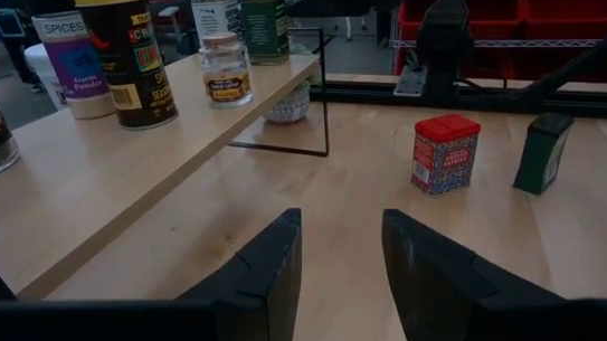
Range to pixel column 70, row 257?
=> about 0.177 m
Who's farther from the camera here, pixel column 256, row 116 or pixel column 6, row 105?
=> pixel column 6, row 105
Which is the more distant of pixel column 17, row 272 and pixel column 436, row 95?
=> pixel column 436, row 95
How far back from the lens is pixel column 126, row 195?
=> about 0.217 m
Is pixel column 73, row 87 nearer than 0.43 m to the camera or not? (yes/no)
=> yes
